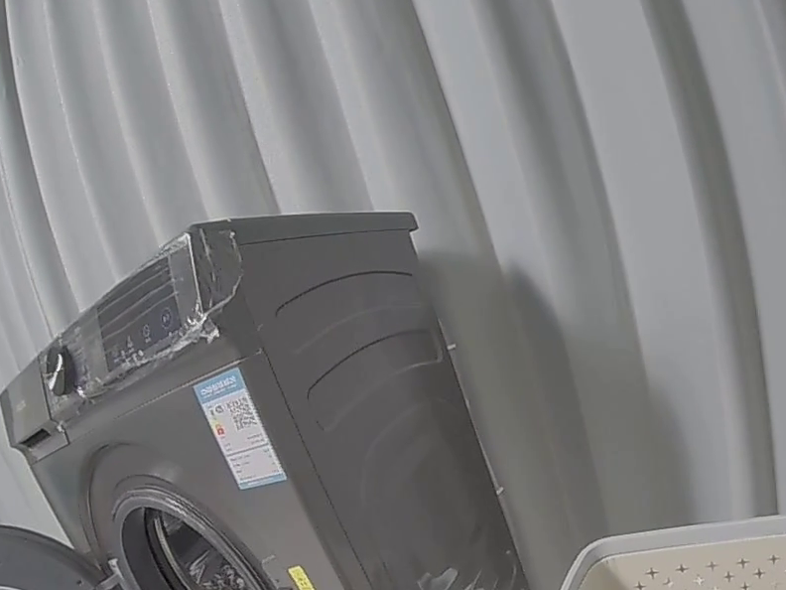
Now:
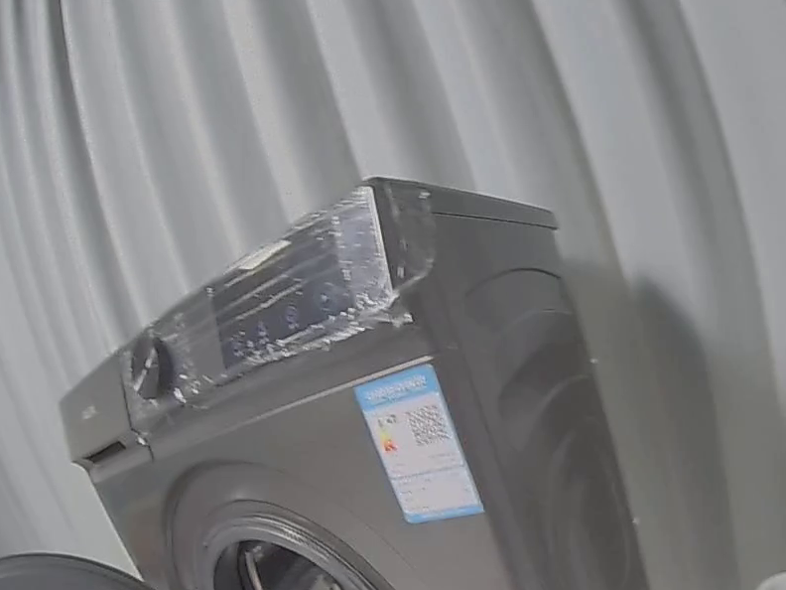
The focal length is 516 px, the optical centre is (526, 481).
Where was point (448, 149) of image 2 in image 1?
[339, 152]
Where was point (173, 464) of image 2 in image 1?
[83, 447]
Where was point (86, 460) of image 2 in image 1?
[22, 445]
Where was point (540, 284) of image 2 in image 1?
[383, 284]
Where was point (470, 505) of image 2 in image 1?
[278, 474]
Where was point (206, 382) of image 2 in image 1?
[98, 382]
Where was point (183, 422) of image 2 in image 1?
[86, 413]
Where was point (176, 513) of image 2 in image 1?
[91, 487]
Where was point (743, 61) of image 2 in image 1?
[603, 59]
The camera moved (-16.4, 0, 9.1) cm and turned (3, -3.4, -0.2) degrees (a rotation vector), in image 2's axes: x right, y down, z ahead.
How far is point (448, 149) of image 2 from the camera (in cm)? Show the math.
In image 1: (339, 152)
Lens distortion: too large to triangulate
Depth by eye ≈ 79.3 cm
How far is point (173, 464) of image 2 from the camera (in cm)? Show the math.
In image 1: (83, 447)
Lens distortion: too large to triangulate
Depth by eye ≈ 48.4 cm
